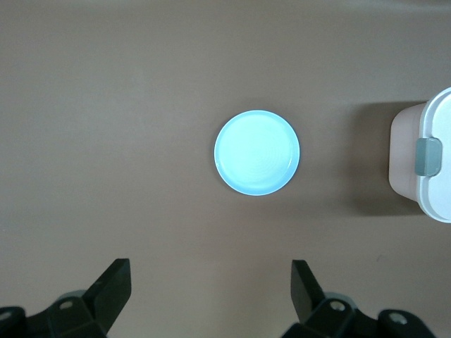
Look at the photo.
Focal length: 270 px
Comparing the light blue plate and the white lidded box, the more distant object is the light blue plate.
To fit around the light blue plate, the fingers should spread 18.6 cm.
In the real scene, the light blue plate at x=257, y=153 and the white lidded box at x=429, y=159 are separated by 31.4 cm, point to point.
